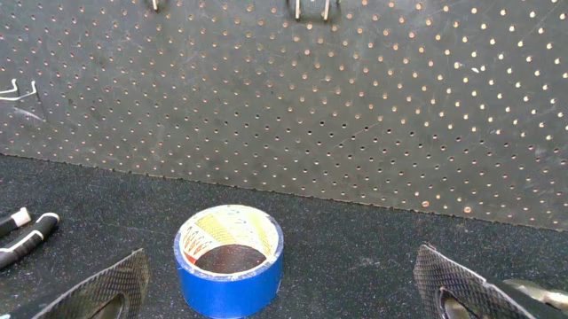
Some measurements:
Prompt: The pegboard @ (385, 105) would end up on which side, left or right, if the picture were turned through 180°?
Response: left

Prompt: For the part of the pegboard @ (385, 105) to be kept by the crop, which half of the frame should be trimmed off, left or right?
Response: left

